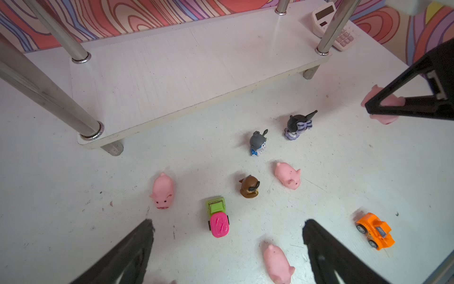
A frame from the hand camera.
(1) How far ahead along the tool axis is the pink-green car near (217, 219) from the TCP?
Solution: Moving straight along its axis, the tool tip reaches the level of the pink-green car near (217, 219) after 8.8 centimeters.
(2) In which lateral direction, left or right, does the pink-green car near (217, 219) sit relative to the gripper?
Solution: Relative to the gripper, the pink-green car near (217, 219) is on the left.
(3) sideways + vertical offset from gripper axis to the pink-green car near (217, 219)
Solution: Aligning the claw with the pink-green car near (217, 219) in the gripper's own frame takes 1.4 centimeters to the left and 10.4 centimeters down.
